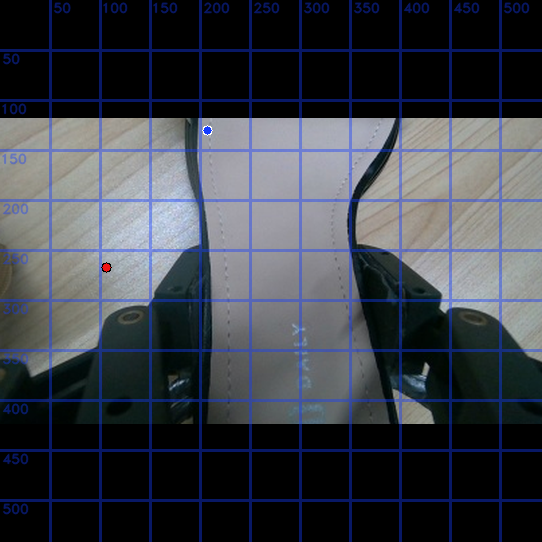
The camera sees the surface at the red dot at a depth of 108 millimetres.
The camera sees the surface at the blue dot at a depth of 96 millimetres.
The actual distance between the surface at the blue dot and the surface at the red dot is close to 62 millimetres.
